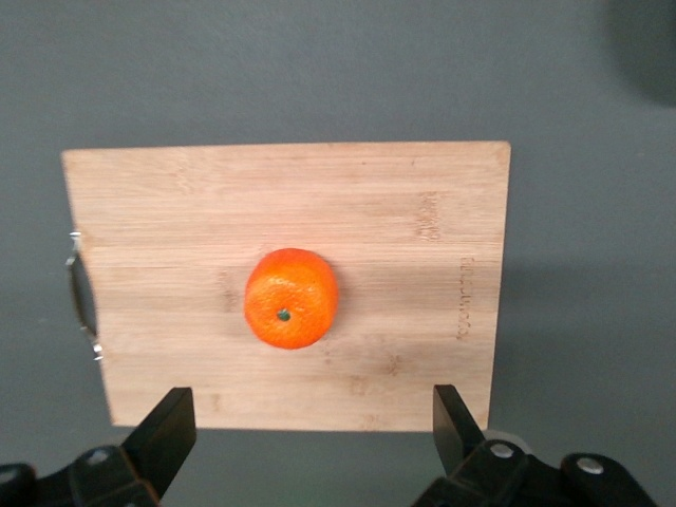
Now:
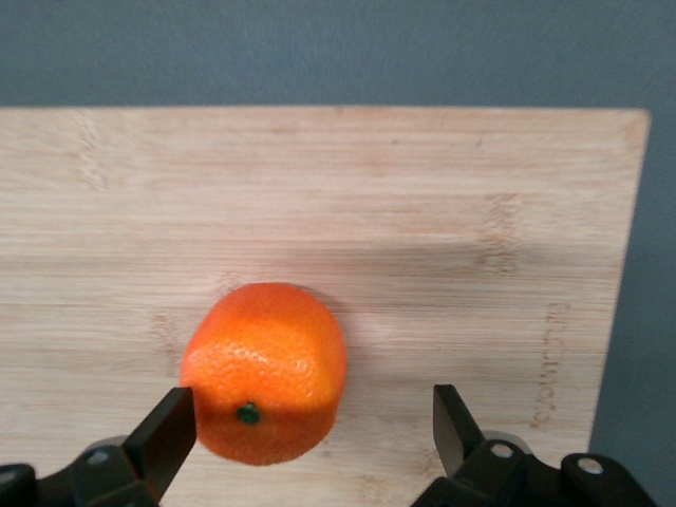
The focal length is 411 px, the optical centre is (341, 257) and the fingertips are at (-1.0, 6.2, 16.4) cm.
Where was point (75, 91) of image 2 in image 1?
[173, 136]
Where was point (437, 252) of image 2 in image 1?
[392, 228]
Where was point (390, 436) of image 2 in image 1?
[368, 348]
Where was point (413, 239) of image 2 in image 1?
[377, 220]
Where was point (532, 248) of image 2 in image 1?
[449, 224]
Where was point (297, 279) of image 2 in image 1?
[307, 246]
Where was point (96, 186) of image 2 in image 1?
[186, 193]
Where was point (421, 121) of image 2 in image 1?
[379, 151]
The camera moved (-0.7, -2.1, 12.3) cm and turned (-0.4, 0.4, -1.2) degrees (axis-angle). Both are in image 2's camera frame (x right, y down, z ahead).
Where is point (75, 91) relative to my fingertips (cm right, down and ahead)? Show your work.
Same point in image 1: (173, 136)
Lens distortion: small
Corrected for the turn = (173, 136) rotated by (0.4, -0.4, 1.2) degrees = (172, 129)
Disparity in x = 172 - 75 = 97 px
Pixels from centre = 172 - 341 = -169 px
Depth = (focal length * move right - pixels from centre * move ahead) / disparity = (411 * (-0.7) - (-169) * 12.3) / 97 = (-287.7 - (-2078.7)) / 97 = 1791 / 97 = 18.5 cm
Right of the camera ~ -12.1 cm
Down from the camera ~ -7.6 cm
Offset = (right, down, depth) - fingertips = (-12.1, -7.6, 18.5) - (-1.0, 6.2, 16.4) = (-11.1, -13.8, 2.1) cm
Between the fingers? no
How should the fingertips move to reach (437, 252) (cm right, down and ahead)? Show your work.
Same point in image 1: (392, 228)
Lens distortion: small
Corrected for the turn = (392, 228) rotated by (0.4, -0.4, 1.2) degrees = (390, 226)
Disparity in x = 390 - 437 = -47 px
Pixels from centre = 390 - 341 = 49 px
Depth = (focal length * move right - pixels from centre * move ahead) / disparity = (411 * (-0.7) - 49 * 12.3) / (-47) = (-287.7 - 602.7) / (-47) = -890.4 / (-47) = 18.9 cm
Right of the camera = (x - centre x) * depth / focal length = (437 - 341) * 18.9 / 411 = 4.4 cm
Down from the camera = (y - centre y) * depth / focal length = (252 - 257) * 18.9 / 411 = -0.2 cm
Offset = (right, down, depth) - fingertips = (4.4, -0.2, 18.9) - (-1.0, 6.2, 16.4) = (5.4, -6.4, 2.5) cm
Between the fingers? no
